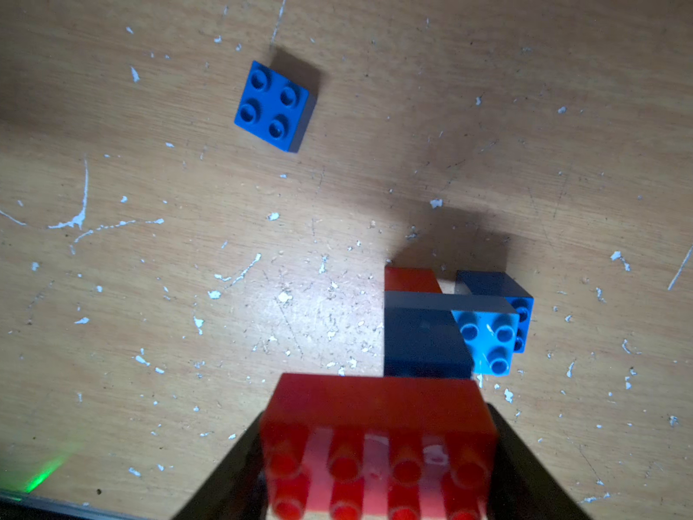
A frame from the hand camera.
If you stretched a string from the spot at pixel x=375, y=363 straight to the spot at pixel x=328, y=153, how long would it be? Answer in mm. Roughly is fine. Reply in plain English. A string stretched from the spot at pixel x=375, y=363 to the spot at pixel x=328, y=153 would measure 139 mm.
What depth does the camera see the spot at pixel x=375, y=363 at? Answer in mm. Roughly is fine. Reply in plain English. The camera sees the spot at pixel x=375, y=363 at a depth of 212 mm.
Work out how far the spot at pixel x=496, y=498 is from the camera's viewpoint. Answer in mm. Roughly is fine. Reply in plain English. The range from the camera to the spot at pixel x=496, y=498 is 64 mm.
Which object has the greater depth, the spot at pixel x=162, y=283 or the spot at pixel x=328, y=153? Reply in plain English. For the spot at pixel x=162, y=283 versus the spot at pixel x=328, y=153, the deeper object is the spot at pixel x=162, y=283.
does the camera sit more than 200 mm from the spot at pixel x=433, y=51 No
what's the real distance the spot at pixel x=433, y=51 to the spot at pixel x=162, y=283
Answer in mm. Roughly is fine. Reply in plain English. The real-world distance between the spot at pixel x=433, y=51 and the spot at pixel x=162, y=283 is approximately 222 mm.
